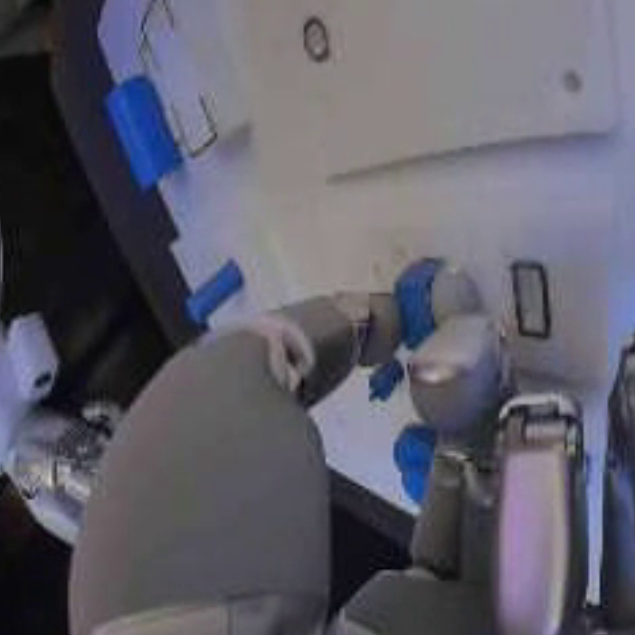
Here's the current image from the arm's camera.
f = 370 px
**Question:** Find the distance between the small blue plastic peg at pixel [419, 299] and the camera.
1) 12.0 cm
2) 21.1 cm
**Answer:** 1)

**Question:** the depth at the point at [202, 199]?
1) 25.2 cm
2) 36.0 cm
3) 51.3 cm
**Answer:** 1)

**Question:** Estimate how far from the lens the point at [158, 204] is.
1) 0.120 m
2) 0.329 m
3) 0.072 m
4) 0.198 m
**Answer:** 2)

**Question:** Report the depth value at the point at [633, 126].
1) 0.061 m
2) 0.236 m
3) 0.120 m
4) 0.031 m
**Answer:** 1)

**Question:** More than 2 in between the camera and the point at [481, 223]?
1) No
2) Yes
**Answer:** 2)

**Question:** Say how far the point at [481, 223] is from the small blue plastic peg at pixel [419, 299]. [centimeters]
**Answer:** 2.9 cm

